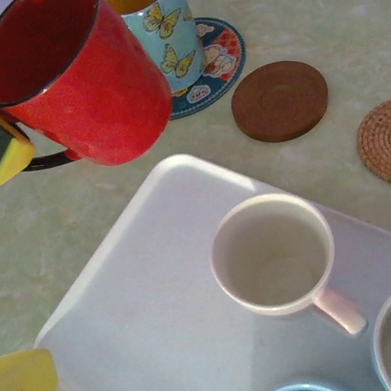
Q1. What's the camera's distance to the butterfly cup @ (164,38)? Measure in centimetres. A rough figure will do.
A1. Approximately 39 centimetres

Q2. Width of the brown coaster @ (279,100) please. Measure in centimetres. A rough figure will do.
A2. Approximately 11 centimetres

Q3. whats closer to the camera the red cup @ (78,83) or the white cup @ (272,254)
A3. The red cup

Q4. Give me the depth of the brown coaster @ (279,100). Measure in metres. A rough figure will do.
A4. Approximately 0.40 metres

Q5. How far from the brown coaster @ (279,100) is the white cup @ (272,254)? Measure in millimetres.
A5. Approximately 187 millimetres

